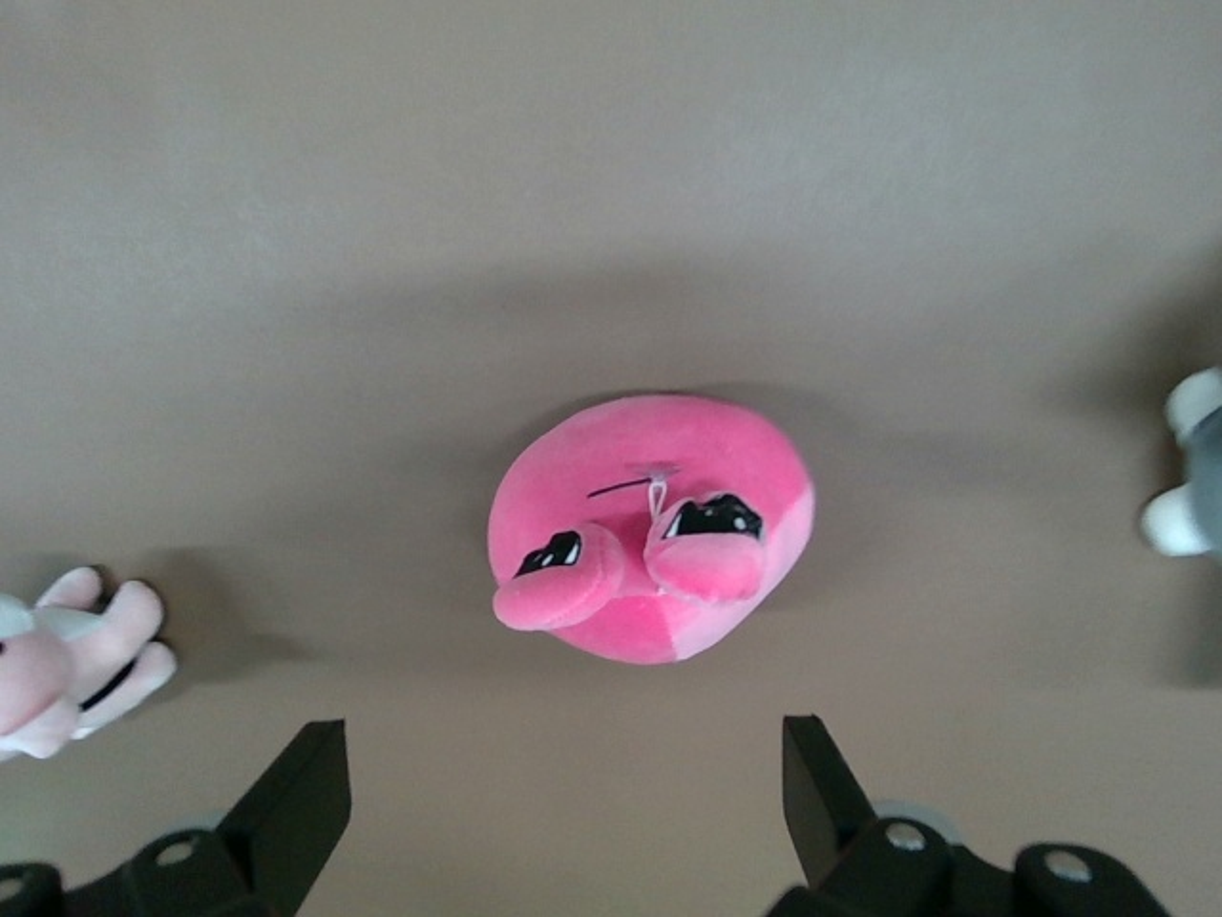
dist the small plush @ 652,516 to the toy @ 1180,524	33 centimeters
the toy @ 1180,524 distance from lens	43 centimeters
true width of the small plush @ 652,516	18 centimeters
